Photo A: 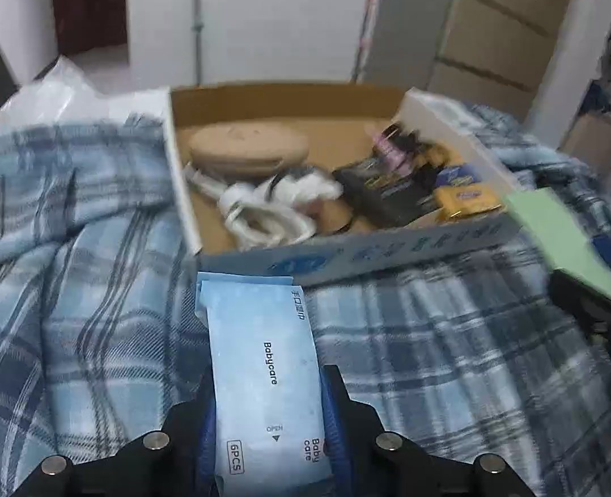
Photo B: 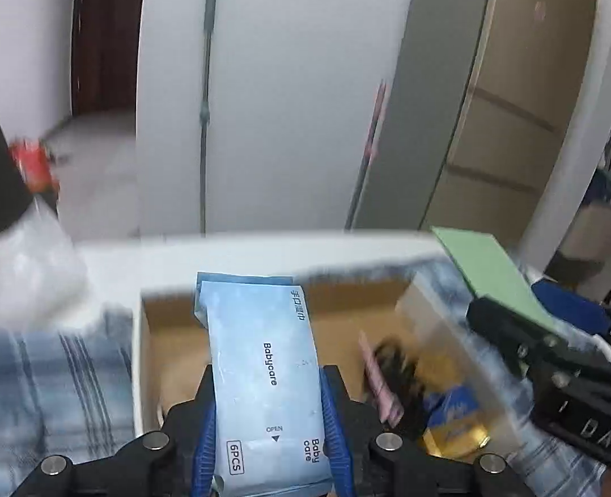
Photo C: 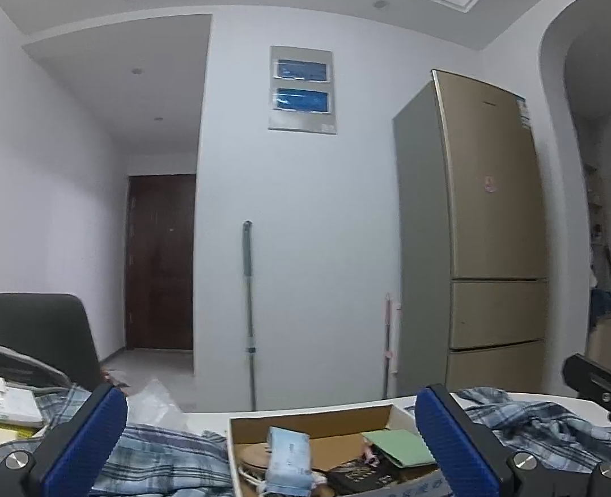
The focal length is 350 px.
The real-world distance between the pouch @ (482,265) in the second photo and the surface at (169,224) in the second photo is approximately 136.0 centimetres.
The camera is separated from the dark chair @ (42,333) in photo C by 74.4 centimetres.
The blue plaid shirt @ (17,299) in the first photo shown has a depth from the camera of 12.0 centimetres.
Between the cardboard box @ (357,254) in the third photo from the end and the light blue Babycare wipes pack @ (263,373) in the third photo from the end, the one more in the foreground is the light blue Babycare wipes pack.
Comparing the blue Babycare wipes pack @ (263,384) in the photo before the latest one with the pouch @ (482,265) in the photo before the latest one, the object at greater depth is the pouch.
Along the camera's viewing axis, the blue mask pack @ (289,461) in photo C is 27.2 centimetres out.
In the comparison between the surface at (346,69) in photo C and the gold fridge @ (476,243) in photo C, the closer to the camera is the gold fridge @ (476,243) in photo C.
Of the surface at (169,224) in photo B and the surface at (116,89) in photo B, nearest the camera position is the surface at (169,224) in photo B.
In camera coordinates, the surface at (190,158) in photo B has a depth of 123.1 centimetres.
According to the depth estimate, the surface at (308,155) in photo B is 134.7 centimetres from the camera.
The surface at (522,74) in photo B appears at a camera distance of 80.2 centimetres.
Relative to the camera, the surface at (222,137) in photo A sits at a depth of 22.4 centimetres.
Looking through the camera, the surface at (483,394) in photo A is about 15.2 centimetres away.
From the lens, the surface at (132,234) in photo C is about 386.8 centimetres away.
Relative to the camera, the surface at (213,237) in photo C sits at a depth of 147.9 centimetres.
